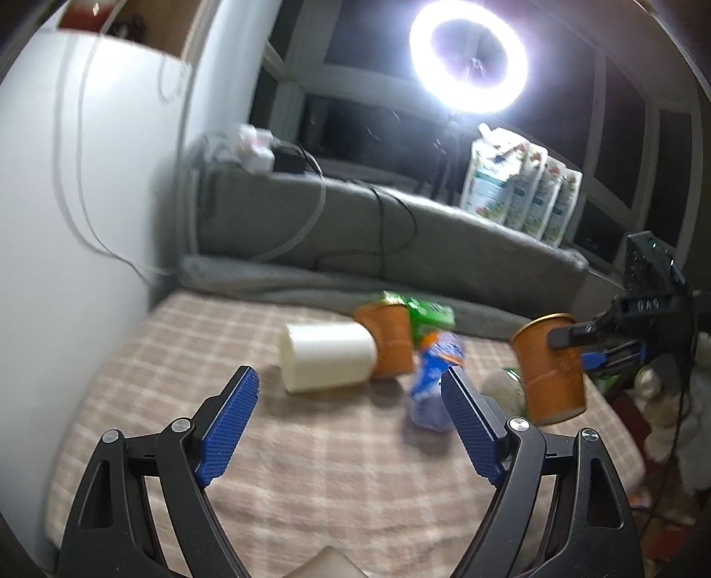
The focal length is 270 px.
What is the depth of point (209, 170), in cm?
37.9
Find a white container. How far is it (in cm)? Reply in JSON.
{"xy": [322, 356], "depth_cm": 27.0}
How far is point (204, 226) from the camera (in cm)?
42.2
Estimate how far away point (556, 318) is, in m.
0.19
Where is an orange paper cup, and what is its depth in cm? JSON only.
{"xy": [386, 322], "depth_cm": 32.1}
